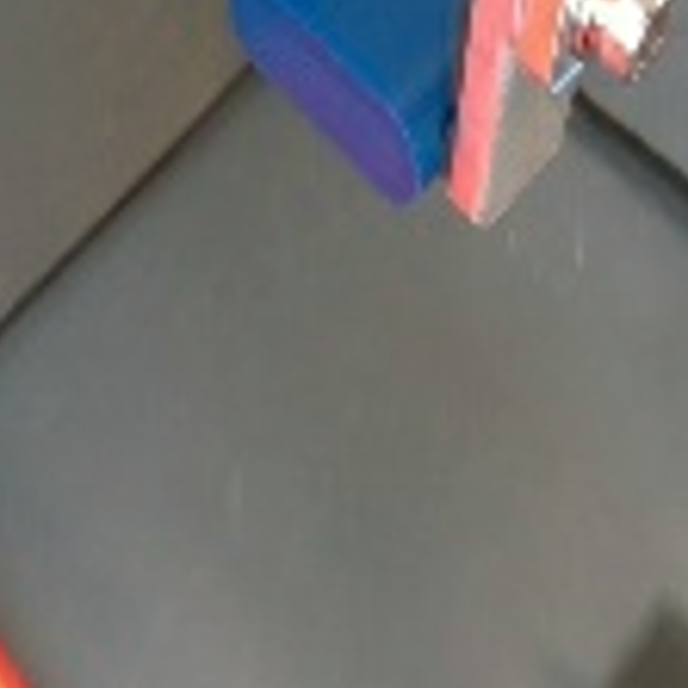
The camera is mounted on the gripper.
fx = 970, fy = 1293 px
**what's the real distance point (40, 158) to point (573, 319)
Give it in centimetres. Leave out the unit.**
19.0

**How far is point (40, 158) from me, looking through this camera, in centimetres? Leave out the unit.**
32.9

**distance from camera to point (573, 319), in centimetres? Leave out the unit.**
34.5

